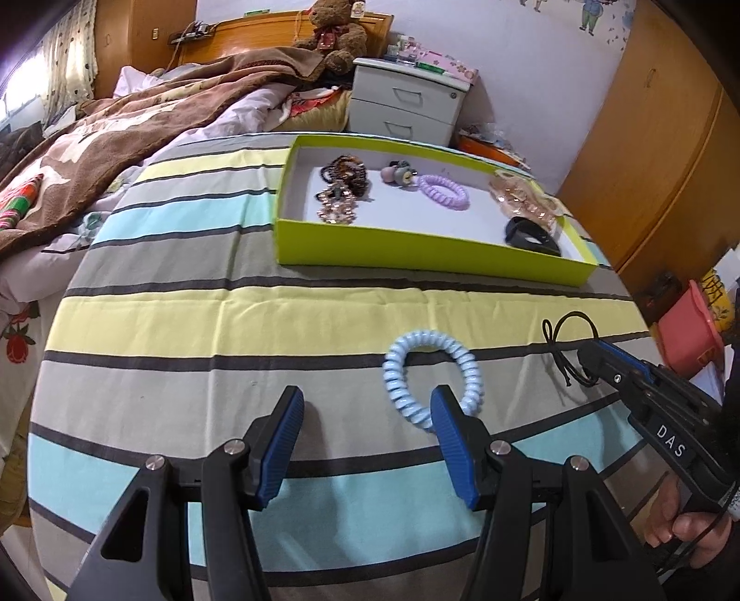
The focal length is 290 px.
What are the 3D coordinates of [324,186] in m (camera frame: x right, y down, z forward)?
(-0.036, -0.114, 0.226)

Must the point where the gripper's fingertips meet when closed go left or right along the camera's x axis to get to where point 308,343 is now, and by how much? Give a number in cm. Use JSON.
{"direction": "left", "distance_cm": 2.9}

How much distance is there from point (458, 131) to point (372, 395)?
4.381ft

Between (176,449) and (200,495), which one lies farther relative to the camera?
(176,449)

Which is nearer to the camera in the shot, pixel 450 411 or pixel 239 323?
pixel 450 411

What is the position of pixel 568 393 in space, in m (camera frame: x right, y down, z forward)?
(0.137, 0.051, 0.152)

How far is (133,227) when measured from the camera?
0.169 m

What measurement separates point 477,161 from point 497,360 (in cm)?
22.9

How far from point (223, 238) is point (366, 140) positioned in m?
0.167

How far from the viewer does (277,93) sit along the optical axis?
612 millimetres

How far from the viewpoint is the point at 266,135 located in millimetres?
286

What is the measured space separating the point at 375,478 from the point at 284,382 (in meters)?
0.061

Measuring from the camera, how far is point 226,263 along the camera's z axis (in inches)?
6.39

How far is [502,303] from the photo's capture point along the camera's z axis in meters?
0.185

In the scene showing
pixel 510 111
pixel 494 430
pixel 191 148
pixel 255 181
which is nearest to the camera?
pixel 494 430

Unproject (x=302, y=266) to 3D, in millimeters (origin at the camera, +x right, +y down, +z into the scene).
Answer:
(-39, -32, 171)

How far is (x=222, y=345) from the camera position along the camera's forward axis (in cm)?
13.2

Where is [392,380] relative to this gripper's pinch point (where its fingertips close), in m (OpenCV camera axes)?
(0.013, -0.005, 0.005)

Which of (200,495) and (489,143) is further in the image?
(489,143)

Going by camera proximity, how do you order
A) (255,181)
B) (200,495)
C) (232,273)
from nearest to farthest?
(200,495) < (232,273) < (255,181)

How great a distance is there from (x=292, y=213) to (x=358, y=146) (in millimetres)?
112

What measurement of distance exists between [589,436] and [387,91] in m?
1.054

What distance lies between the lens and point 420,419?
12.6 cm

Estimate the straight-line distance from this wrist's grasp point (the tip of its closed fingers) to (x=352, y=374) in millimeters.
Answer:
12

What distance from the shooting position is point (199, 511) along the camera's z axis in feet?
0.281

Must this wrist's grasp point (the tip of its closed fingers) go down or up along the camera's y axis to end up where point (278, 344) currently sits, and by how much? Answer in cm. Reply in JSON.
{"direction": "up", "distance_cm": 2.1}

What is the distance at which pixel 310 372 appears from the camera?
0.440 feet
